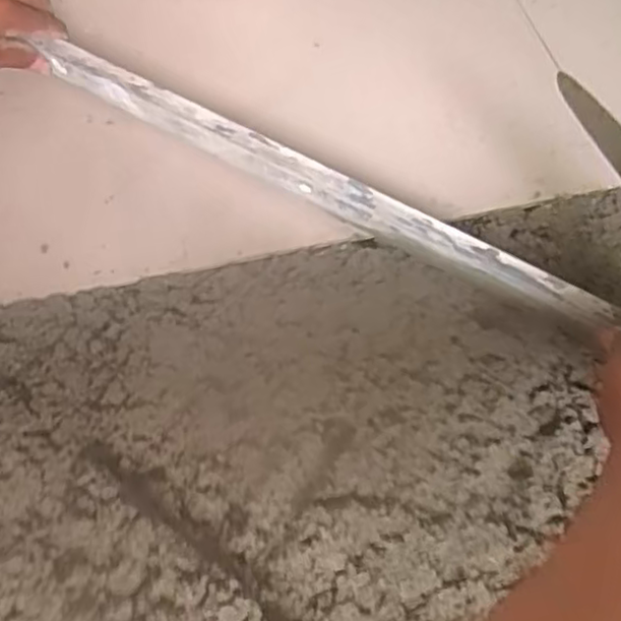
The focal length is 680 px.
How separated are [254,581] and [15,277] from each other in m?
0.251

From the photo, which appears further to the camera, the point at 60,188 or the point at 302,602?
the point at 60,188

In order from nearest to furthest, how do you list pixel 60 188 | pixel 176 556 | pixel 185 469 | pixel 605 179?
pixel 176 556 < pixel 185 469 < pixel 60 188 < pixel 605 179

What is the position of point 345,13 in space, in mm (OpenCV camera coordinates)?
(32, -267, 579)

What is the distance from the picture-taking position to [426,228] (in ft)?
1.568

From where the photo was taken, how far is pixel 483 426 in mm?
487

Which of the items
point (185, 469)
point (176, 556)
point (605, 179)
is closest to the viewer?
point (176, 556)

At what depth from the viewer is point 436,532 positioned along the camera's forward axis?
45.3 cm

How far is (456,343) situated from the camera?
0.501 m

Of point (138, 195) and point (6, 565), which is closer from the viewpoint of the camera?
point (6, 565)

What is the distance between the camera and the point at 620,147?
0.423 meters

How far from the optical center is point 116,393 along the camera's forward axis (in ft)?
1.504

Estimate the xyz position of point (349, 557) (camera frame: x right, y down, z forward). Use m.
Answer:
(0.020, 0.139, 0.444)

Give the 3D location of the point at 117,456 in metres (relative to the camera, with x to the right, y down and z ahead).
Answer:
(-0.123, 0.088, 0.446)

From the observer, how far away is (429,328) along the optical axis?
50.6 cm

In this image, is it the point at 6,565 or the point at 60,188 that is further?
the point at 60,188

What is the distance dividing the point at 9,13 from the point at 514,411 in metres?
0.451

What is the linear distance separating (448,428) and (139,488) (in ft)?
0.660

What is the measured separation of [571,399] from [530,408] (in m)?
0.027

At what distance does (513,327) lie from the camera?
51.1 cm

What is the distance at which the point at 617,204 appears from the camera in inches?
21.72

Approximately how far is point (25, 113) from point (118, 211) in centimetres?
12.0

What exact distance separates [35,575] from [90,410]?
0.310ft
